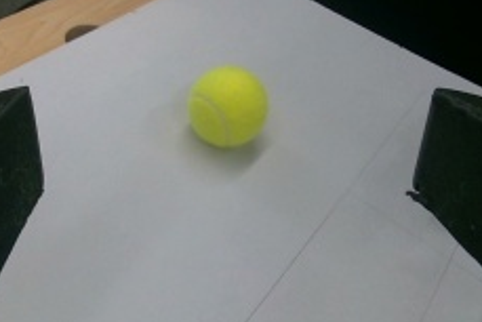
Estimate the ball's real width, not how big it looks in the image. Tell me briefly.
The width across the ball works out to 0.064 metres.
